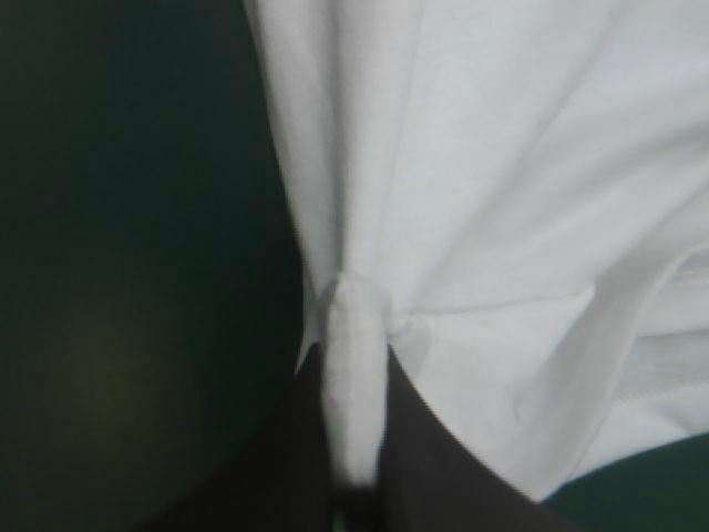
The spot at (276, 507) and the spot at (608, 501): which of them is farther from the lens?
Looks like the spot at (608, 501).
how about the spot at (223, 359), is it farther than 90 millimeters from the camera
Yes
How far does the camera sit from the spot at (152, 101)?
Roughly 181 millimeters from the viewpoint.
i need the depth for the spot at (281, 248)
Roughly 183 millimeters.
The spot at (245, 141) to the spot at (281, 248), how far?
About 38 millimeters.
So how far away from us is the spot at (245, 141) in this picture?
Close to 182 millimeters.
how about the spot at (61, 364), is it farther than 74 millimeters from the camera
Yes
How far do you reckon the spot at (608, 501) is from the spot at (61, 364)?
Roughly 188 millimeters in a straight line.
